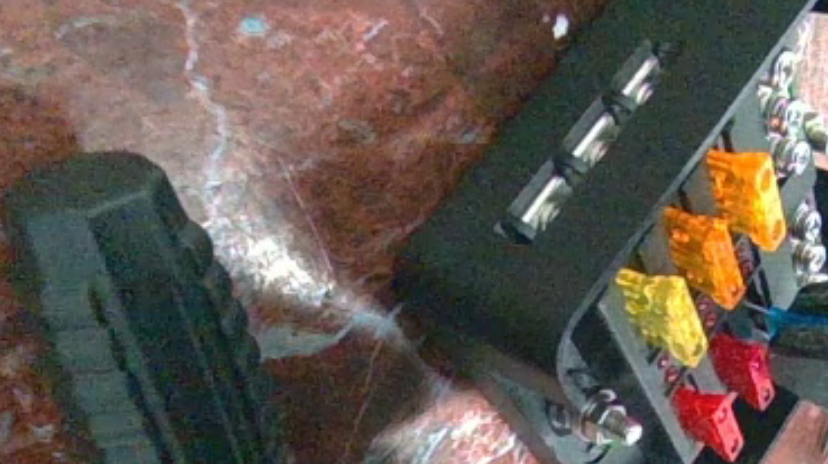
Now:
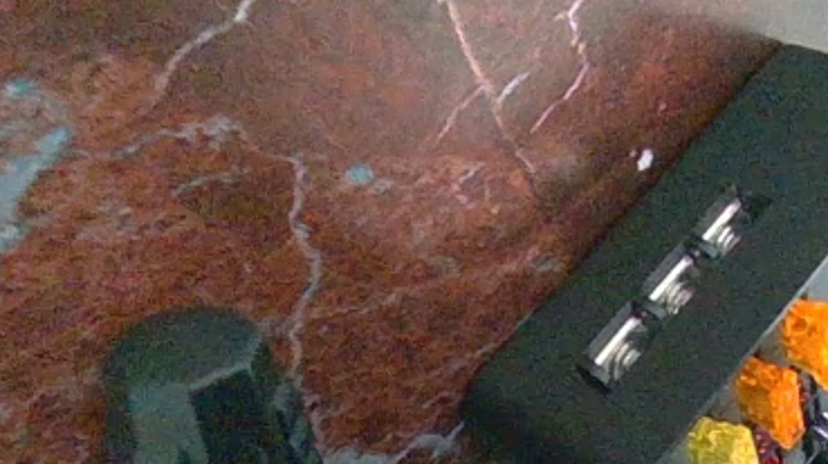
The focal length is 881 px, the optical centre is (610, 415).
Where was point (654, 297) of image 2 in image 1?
[576, 154]
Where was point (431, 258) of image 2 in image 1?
[345, 122]
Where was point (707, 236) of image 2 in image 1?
[626, 92]
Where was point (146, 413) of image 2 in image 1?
[46, 244]
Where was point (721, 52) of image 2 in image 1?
out of view
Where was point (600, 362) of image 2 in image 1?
[526, 220]
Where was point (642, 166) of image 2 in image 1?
[558, 34]
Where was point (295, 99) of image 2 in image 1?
out of view
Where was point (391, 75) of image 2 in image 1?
out of view
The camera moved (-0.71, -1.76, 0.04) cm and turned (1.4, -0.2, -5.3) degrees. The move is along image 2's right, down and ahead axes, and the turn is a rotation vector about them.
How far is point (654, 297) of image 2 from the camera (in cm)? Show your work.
Match in image 1: (576, 154)
Lens distortion: small
With the camera's turn undone = (576, 154) rotated by (-1.4, 0.2, 5.3) degrees = (602, 175)
Disparity in y = 175 − 297 = -122 px
Pixels from centre = 175 − 415 = -240 px
Depth = (focal length × move down − pixels from centre × move ahead) / disparity = (881 × (-1.76) − (-240) × 0.04) / (-122) = (-1550.56 − (-9.6)) / (-122) = -1540.96 / (-122) = 12.6 cm
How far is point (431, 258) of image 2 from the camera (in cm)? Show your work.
Match in image 1: (345, 122)
Lens distortion: small
With the camera's turn undone = (345, 122) rotated by (-1.4, 0.2, 5.3) degrees = (377, 123)
Disparity in y = 123 − 258 = -135 px
Pixels from centre = 123 − 415 = -292 px
Depth = (focal length × move down − pixels from centre × move ahead) / disparity = (881 × (-1.76) − (-292) × 0.04) / (-135) = (-1550.56 − (-11.68)) / (-135) = -1538.88 / (-135) = 11.4 cm
